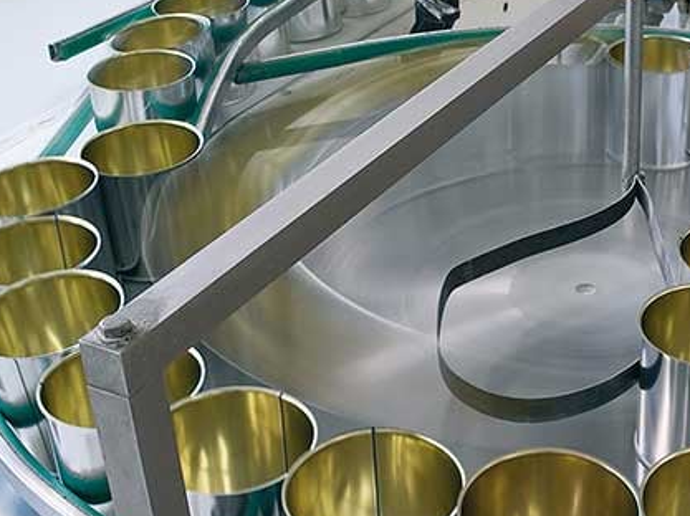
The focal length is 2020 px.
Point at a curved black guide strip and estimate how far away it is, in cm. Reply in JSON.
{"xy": [512, 258], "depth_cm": 139.1}
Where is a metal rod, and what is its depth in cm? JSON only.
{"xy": [634, 70], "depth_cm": 142.1}
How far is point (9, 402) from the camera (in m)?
1.20
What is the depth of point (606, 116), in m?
1.55
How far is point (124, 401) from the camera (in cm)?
91.7
